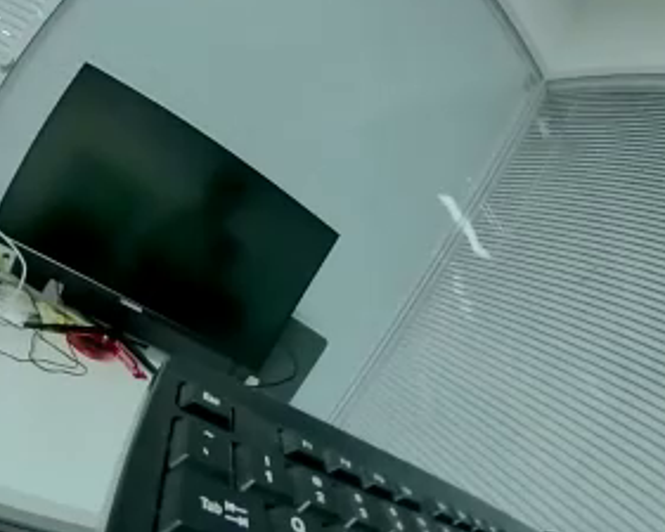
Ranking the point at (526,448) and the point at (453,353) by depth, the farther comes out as the point at (453,353).
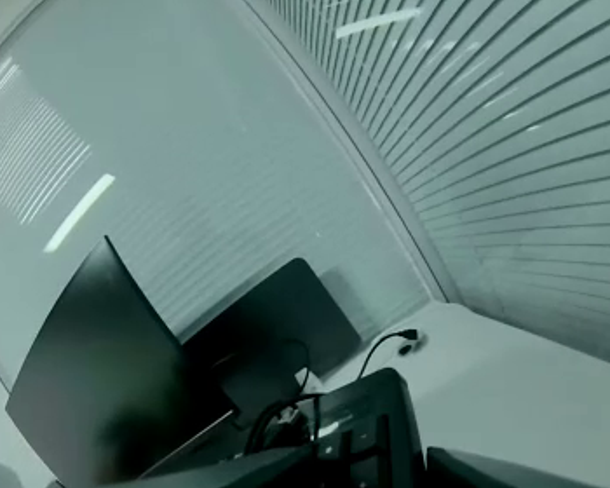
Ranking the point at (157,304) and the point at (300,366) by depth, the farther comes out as the point at (157,304).
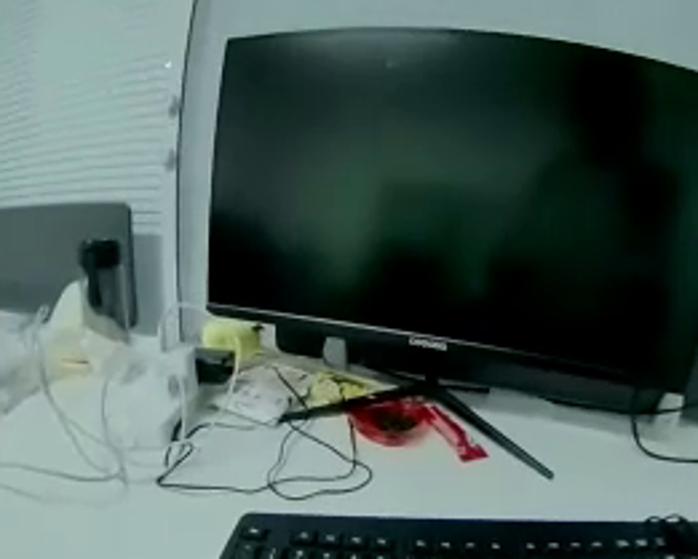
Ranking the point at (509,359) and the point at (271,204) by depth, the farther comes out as the point at (271,204).
